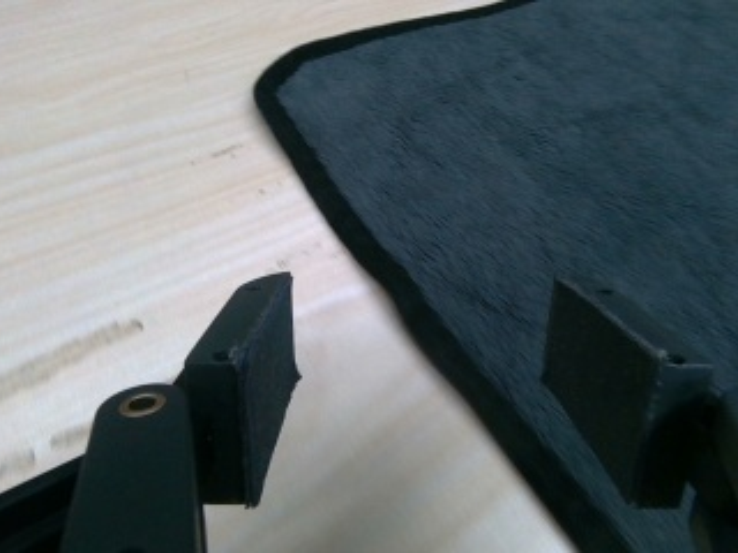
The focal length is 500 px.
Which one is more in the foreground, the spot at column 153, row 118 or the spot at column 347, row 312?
The spot at column 347, row 312

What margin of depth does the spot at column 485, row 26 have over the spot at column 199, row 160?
6.8 centimeters

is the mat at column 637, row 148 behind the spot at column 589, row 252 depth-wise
Yes

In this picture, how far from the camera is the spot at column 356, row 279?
16.9 centimeters

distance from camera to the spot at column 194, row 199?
18.3 centimeters

